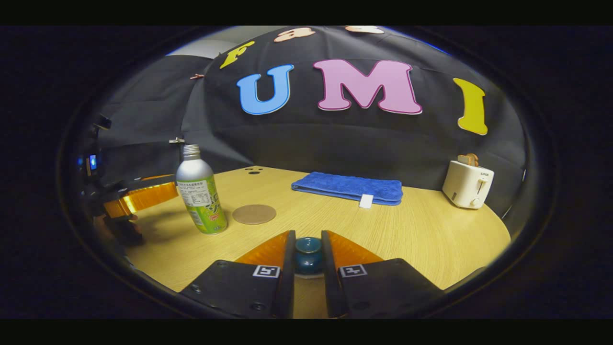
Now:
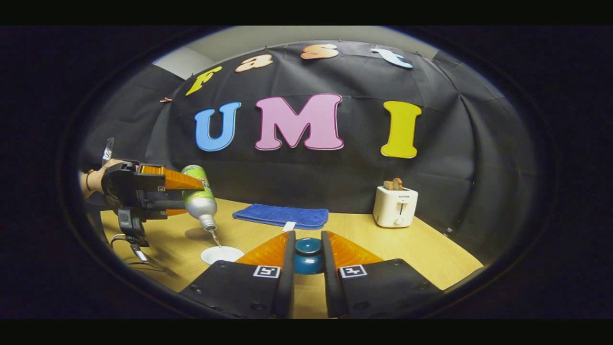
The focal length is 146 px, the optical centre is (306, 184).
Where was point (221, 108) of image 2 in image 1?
[269, 71]
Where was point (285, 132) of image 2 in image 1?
[355, 92]
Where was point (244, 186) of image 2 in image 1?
[303, 152]
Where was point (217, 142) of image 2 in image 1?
[268, 104]
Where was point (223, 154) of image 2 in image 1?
[278, 116]
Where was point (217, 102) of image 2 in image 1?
[262, 68]
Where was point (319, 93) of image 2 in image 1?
[385, 60]
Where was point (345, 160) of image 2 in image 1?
[422, 127]
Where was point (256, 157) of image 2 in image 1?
[320, 119]
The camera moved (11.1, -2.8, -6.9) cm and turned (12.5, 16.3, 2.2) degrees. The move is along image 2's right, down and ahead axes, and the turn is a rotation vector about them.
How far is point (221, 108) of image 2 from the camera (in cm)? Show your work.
In image 1: (269, 71)
Lens distortion: too large to triangulate
Estimated depth ≈ 51.3 cm
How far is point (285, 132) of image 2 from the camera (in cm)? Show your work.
In image 1: (355, 92)
Lens distortion: too large to triangulate
Estimated depth ≈ 51.4 cm
